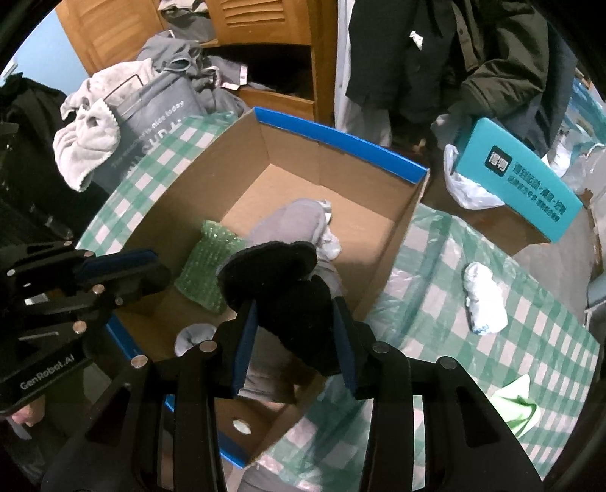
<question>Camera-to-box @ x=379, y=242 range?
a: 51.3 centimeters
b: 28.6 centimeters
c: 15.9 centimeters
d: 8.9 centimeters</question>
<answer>b</answer>
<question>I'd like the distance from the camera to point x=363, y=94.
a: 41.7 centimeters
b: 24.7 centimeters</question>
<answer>a</answer>
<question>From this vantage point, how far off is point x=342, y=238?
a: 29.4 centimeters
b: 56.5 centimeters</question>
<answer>a</answer>
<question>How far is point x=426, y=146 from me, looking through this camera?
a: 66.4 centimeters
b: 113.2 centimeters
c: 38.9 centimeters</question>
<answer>a</answer>
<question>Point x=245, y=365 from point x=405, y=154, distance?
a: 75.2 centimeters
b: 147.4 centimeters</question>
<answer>a</answer>
